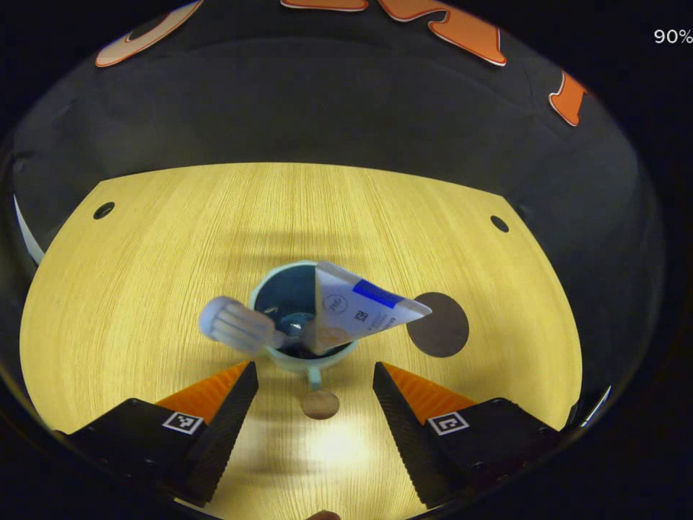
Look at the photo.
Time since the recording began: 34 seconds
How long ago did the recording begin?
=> 34 seconds
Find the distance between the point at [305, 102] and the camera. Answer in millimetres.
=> I'd estimate 295 millimeters.
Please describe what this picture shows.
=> Two black and orange gripper fingers face a teal cup on a light wood-grain table, with a white tube and a pale ribbed object at the cup, and dark material behind.
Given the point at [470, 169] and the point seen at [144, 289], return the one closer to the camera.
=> The nearer one is the point seen at [144, 289].
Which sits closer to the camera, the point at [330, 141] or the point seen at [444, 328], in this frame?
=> The point seen at [444, 328] is closest.
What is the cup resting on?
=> A light wood-grain tabletop
